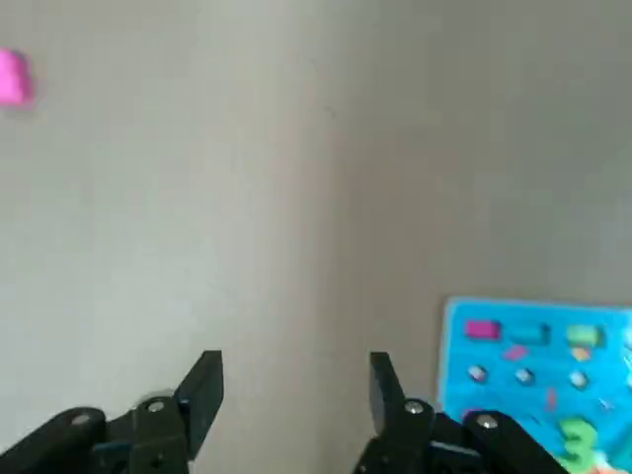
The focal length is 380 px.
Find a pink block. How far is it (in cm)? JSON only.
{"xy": [477, 330], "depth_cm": 26.4}
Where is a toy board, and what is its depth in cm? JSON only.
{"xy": [549, 365], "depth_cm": 26.3}
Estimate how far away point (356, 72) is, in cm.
25.8
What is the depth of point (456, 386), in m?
0.269
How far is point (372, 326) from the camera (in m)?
0.275
